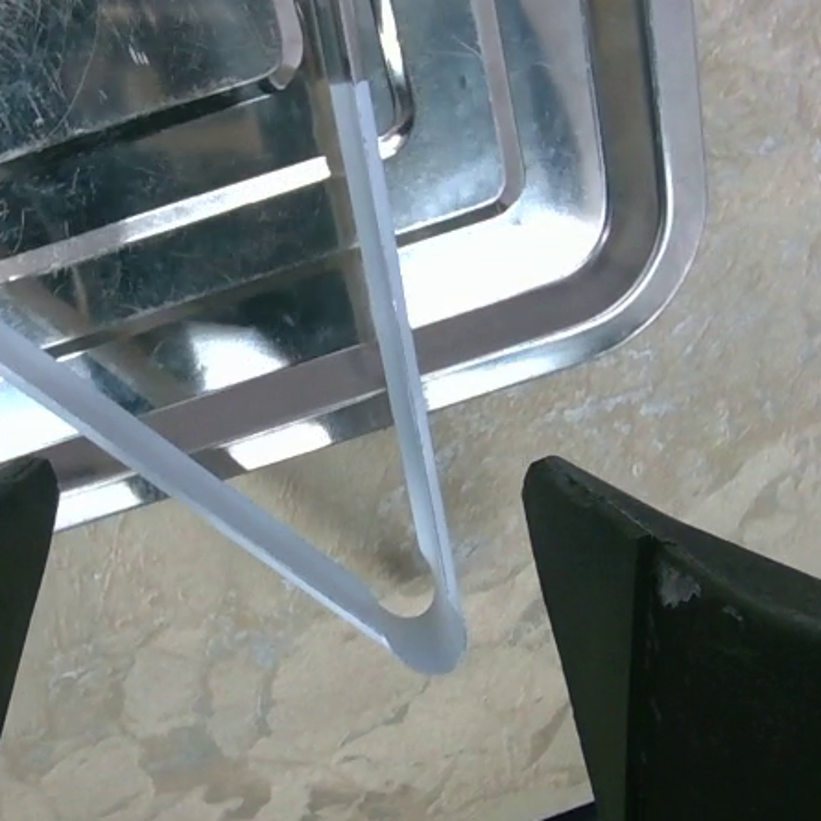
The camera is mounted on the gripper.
how far is the metal tray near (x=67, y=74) in front of gripper along the direction its pointing
(Unit: centimetres) Number only.

8.1

Gripper pointing at the metal tray with under 2 centimeters of offset from its axis?

no

